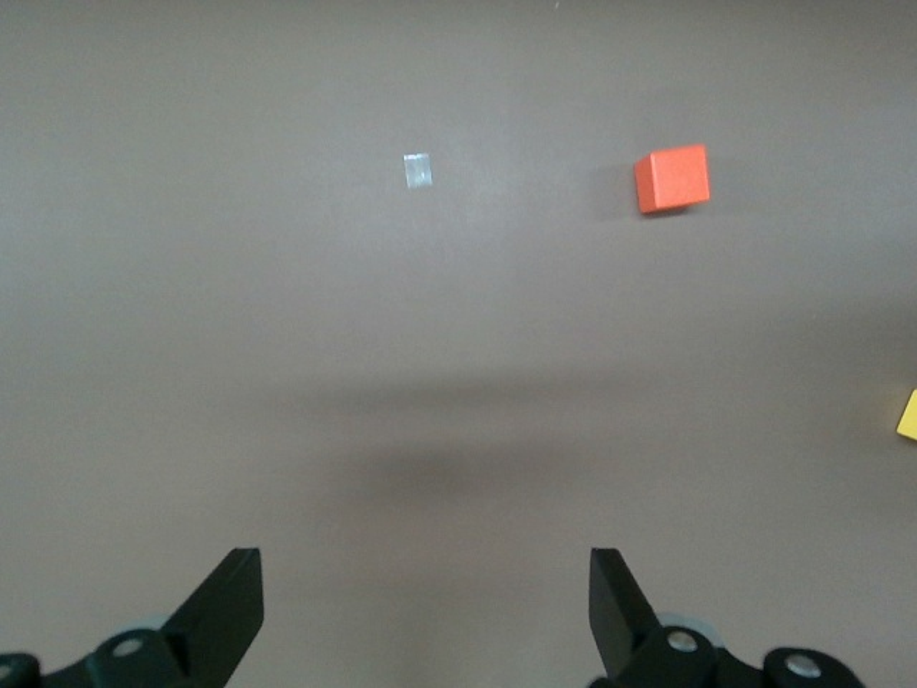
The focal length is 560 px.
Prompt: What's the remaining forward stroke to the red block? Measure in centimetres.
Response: Around 35.1 cm forward.

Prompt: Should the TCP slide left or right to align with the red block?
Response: Right!

